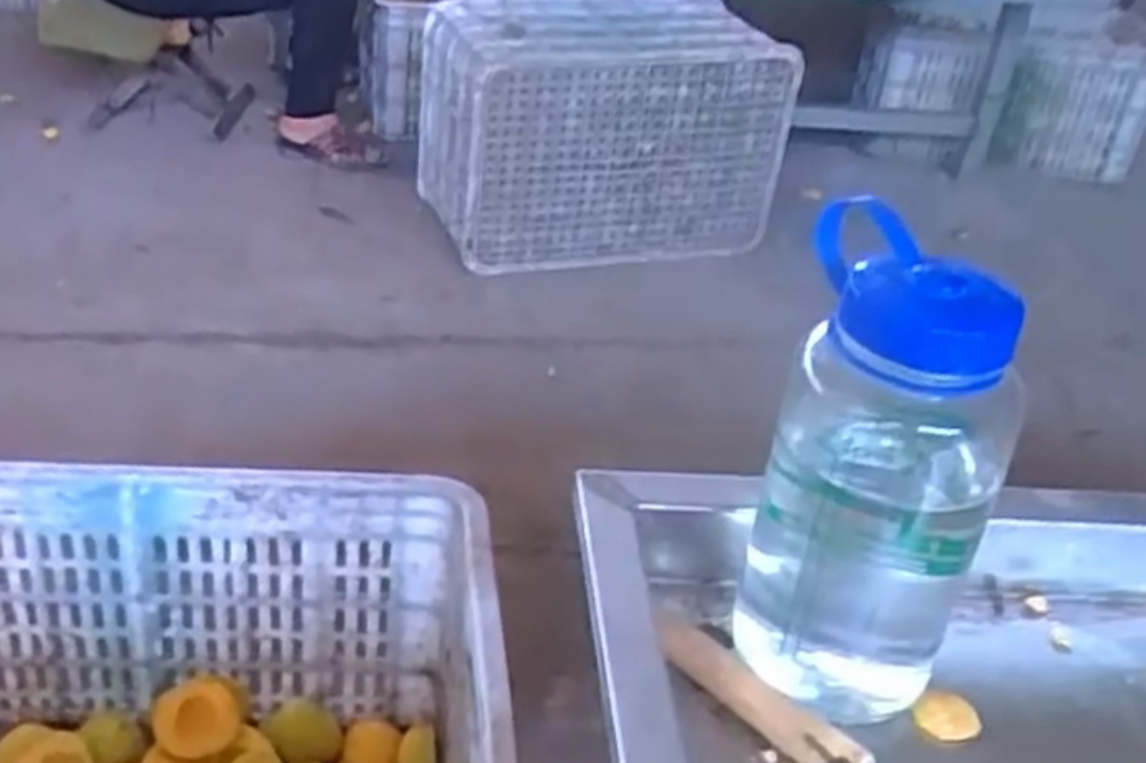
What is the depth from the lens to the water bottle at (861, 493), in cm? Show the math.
Opposite edges: (933, 258), (831, 722)
True size across the view ≈ 20.5 cm
Apparent size = sqrt((933 - 831)^2 + (722 - 258)^2) = 475 px
Focal length ≈ 1110 px
Distance = focal length * true size / apparent size = 1110 * 20.5 / 475 = 47.9 cm
